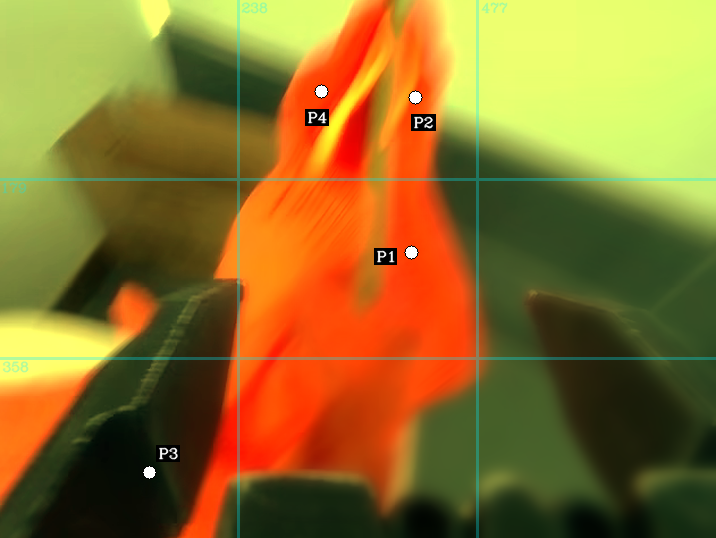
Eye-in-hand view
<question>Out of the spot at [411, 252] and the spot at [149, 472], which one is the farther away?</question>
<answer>the spot at [411, 252]</answer>
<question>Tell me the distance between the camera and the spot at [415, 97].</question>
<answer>0.123m</answer>
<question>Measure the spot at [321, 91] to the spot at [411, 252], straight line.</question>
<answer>0.054m</answer>
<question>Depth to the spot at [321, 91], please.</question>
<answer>0.131m</answer>
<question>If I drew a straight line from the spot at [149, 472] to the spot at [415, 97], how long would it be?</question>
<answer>0.107m</answer>
